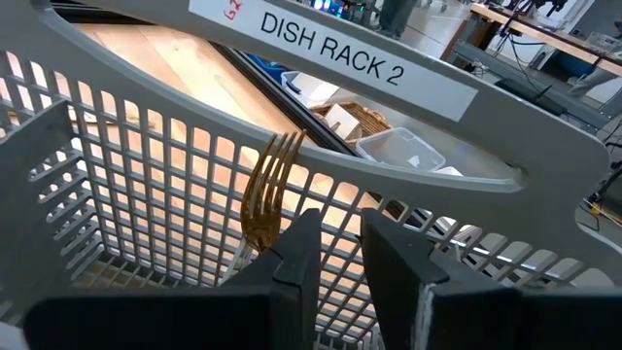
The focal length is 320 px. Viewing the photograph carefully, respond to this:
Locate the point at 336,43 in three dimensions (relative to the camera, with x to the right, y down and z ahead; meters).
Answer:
(0.009, -0.044, 0.105)

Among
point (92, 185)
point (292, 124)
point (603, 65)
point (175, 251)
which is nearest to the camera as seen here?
point (92, 185)

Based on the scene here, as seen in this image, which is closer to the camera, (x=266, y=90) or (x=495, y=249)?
(x=495, y=249)

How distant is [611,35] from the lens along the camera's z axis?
2393 mm

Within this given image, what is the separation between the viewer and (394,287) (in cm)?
7.7

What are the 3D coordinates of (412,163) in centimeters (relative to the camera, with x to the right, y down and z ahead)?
(58.0, -5.6, 177.9)

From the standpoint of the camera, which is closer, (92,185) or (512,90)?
(92,185)

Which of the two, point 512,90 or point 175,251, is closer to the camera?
point 175,251

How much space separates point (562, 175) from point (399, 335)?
0.09 metres

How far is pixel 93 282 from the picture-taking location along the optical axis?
0.20 meters

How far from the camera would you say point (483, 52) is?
2.59 meters

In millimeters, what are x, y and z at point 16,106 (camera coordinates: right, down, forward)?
(-140, -32, 148)

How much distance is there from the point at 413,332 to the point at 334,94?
6.017 feet

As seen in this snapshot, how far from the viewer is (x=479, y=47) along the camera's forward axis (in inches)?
107.92

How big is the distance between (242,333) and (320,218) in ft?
0.21

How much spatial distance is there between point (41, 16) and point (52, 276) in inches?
5.53

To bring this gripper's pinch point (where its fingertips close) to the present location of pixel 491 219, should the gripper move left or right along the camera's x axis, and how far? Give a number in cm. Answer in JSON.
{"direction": "right", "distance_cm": 6.6}

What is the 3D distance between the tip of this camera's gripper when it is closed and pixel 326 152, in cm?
3.8

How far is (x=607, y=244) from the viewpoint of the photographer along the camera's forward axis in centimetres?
12.8

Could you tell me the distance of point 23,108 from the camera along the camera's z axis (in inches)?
5.89

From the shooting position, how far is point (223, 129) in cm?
13.5

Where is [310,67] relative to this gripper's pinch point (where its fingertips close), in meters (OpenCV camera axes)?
(-0.010, -0.056, 0.001)

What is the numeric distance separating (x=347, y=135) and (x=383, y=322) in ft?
5.33

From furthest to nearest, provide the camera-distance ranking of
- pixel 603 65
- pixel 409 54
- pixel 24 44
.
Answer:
pixel 603 65 > pixel 24 44 > pixel 409 54

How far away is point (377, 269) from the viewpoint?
0.290ft

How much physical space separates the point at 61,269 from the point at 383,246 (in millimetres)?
199

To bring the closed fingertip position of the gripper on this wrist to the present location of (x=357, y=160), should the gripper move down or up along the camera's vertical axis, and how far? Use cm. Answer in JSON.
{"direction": "up", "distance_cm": 2.4}
